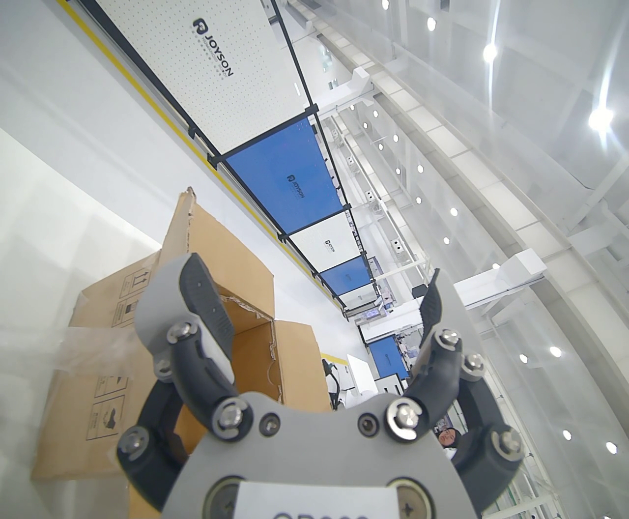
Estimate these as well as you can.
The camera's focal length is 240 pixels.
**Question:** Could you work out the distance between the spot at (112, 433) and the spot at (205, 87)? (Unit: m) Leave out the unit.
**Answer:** 2.37

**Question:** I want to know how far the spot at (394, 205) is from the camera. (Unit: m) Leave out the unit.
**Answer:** 7.89

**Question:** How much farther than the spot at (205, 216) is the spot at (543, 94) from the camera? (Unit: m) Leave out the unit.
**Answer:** 3.33

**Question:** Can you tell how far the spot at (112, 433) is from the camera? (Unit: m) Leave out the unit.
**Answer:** 0.19

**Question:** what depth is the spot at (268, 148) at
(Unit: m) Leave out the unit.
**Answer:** 2.38

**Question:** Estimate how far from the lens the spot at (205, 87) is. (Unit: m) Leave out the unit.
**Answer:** 1.82

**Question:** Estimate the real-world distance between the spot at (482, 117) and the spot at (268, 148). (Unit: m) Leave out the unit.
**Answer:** 5.44

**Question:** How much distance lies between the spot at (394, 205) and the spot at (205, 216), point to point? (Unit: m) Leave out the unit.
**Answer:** 8.15

